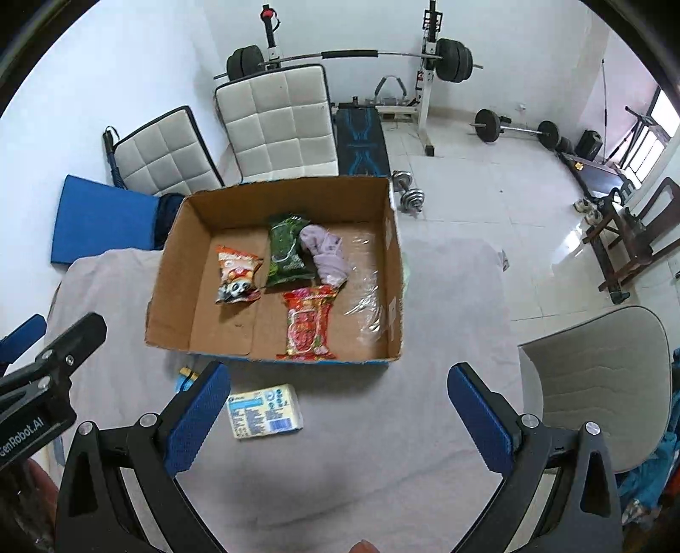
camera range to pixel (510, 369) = 32.7 centimeters
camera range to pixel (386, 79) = 138.7 centimeters
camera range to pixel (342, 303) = 37.9 centimeters
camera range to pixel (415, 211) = 130.4 centimeters
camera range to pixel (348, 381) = 34.4 centimeters
